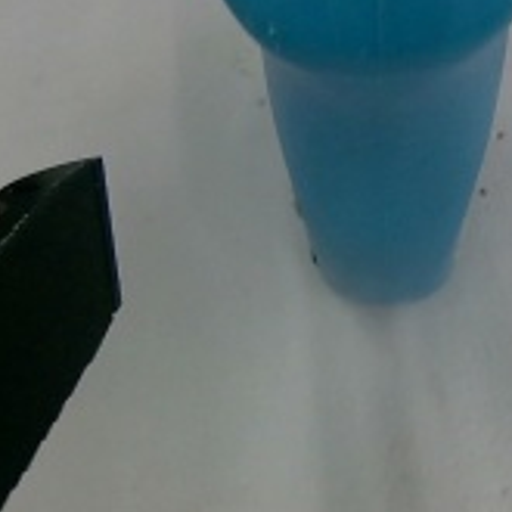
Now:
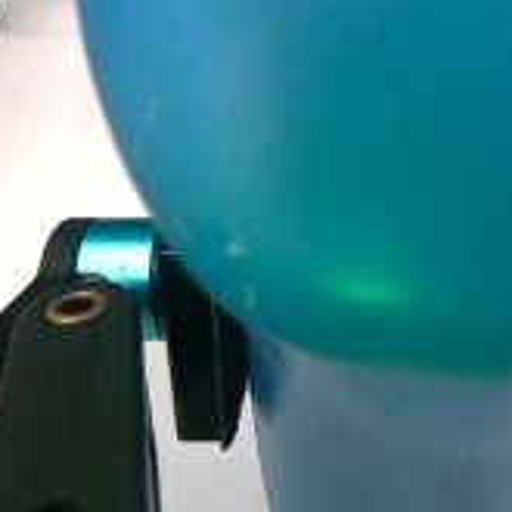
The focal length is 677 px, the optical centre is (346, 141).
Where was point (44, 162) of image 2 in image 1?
out of view
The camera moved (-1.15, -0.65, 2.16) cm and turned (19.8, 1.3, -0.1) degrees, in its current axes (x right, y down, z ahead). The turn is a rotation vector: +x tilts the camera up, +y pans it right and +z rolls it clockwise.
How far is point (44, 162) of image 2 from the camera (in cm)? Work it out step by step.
Match in image 1: out of view, so can't triangulate
Depth by eye ~ 28.4 cm
